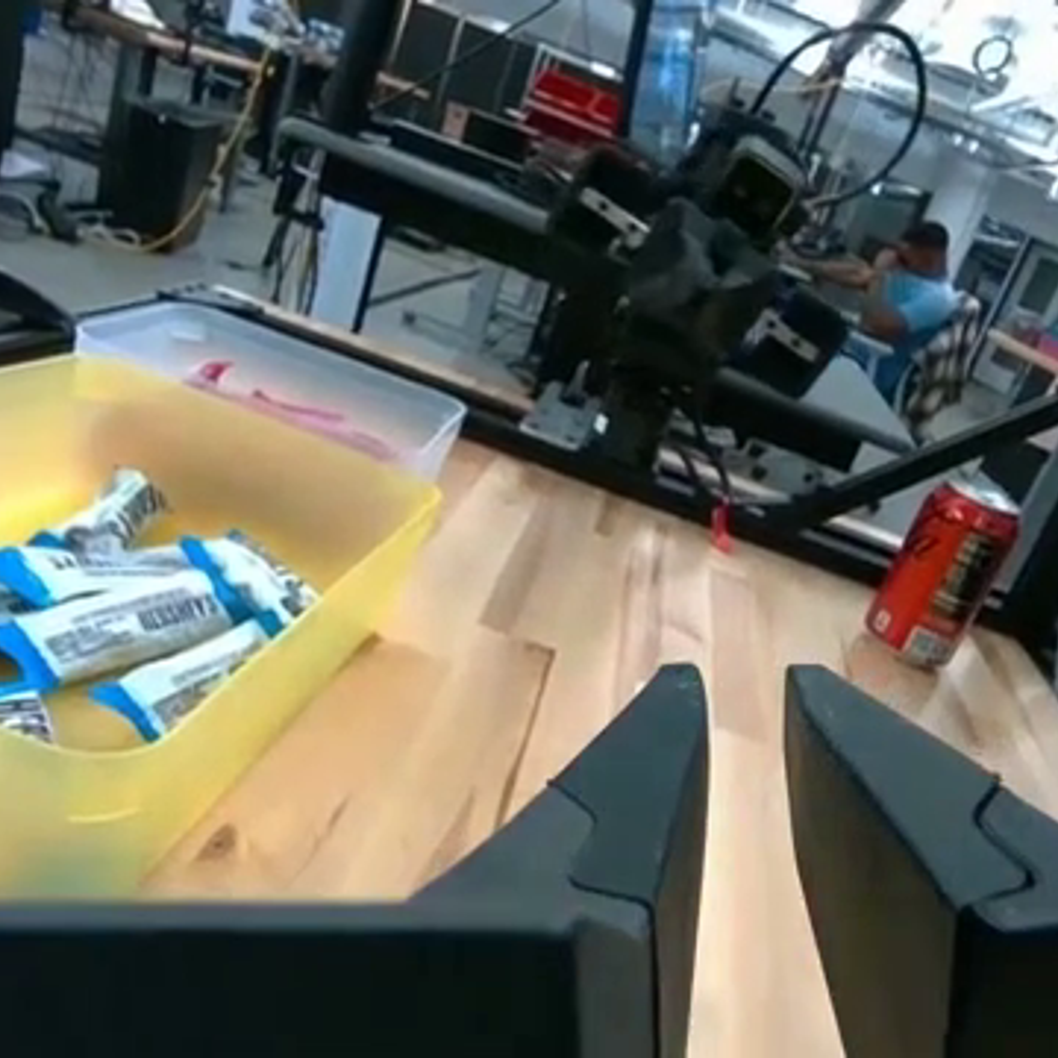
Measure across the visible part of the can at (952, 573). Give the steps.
Physical size ≈ 6.3 cm
Opposite edges: (903, 547), (988, 593)
Apparent size = sqrt((988 - 903)^2 + (593 - 547)^2) = 97 px
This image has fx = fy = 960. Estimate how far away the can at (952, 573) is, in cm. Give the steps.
Depth = focal length * physical size / apparent size = 960 * 6.3 / 97 = 62.4 cm
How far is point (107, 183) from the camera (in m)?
4.055
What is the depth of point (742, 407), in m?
1.065
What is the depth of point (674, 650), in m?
0.542
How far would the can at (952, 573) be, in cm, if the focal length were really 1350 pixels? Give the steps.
Depth = focal length * physical size / apparent size = 1350 * 6.3 / 97 = 87.7 cm
